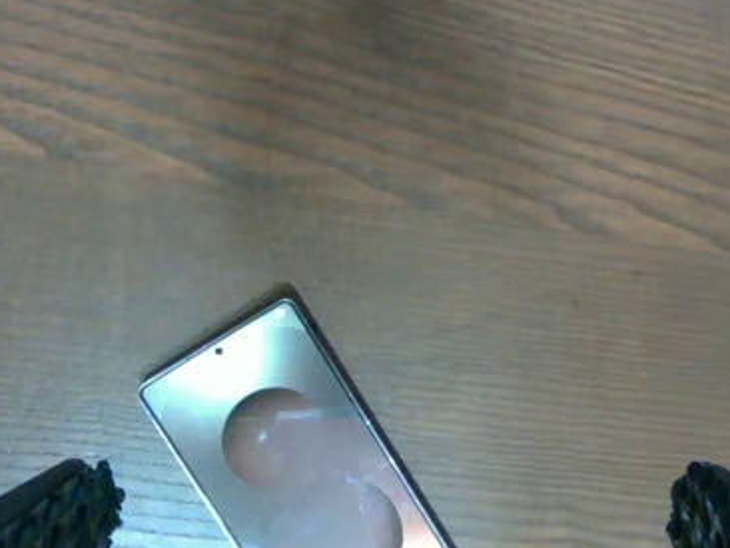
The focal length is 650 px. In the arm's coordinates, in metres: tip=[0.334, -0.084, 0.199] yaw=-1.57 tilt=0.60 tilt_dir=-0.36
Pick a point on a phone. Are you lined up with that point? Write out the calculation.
Phone: at (256, 407)
Spot straight below the gripper: (287, 388)
Offset right in the image ≈ -0.013 m
Offset up in the image ≈ -0.008 m
Image right, in the arm's axes = (cos(yaw), sin(yaw)) = (cos(-1.57), sin(-1.57)) = (0.001, -1.000)
Image up, in the arm's axes = (-sin(yaw), cos(yaw)) = (1.000, 0.001)
Move = offset right × image right + offset up × image up = -0.013 × (0.001, -1.000) + (-0.008) × (1.000, 0.001) = (-0.008, 0.013) m
New position = tip + move = (0.334, -0.084) + (-0.008, 0.013) = (0.326, -0.071) m
Length of the move = √((-0.008)² + 0.013²) = 0.015 m
Lined up (within 0.02 m)? 0.015 < 0.02, so yes
